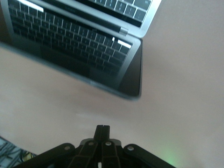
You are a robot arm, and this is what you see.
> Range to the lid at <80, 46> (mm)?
about 296 mm
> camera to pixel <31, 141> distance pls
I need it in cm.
about 50.0 cm
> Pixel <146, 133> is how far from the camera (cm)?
about 38.1 cm
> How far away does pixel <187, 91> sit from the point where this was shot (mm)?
about 301 mm
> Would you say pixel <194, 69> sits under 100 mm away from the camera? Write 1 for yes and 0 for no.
0
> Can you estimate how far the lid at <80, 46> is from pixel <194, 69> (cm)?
about 24.5 cm
